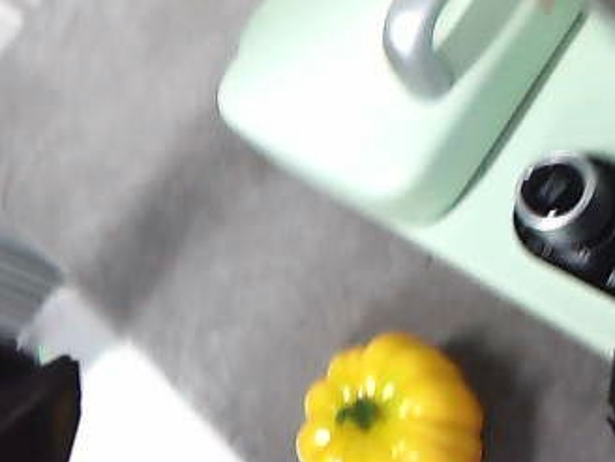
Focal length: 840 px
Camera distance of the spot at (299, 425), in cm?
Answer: 44.8 cm from the camera.
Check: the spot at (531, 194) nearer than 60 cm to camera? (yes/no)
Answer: yes
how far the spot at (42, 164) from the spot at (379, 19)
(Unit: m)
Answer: Approximately 0.411 m.
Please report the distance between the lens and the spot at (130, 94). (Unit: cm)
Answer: Approximately 68.1 cm.
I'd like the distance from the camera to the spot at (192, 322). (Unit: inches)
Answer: The spot at (192, 322) sits about 20.8 in away.
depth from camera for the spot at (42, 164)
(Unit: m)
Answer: Maybe 0.719 m.
